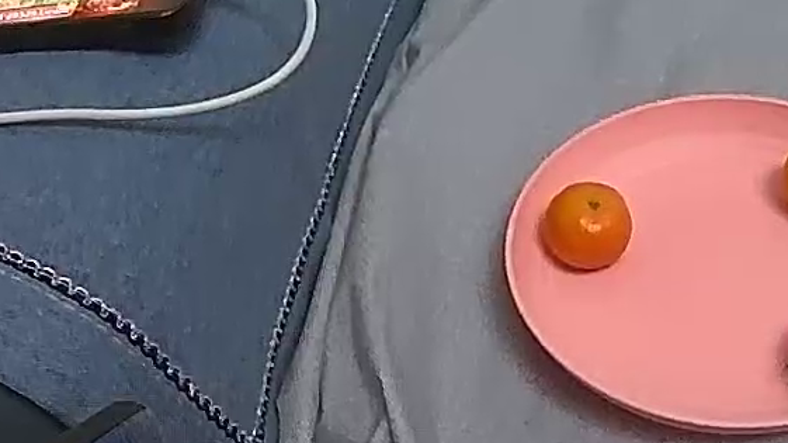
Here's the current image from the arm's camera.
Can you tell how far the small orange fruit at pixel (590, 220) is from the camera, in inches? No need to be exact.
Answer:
18 in or so.
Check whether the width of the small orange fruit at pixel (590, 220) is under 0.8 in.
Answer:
no
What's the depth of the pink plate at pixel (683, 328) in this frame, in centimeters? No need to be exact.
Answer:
About 44 cm.
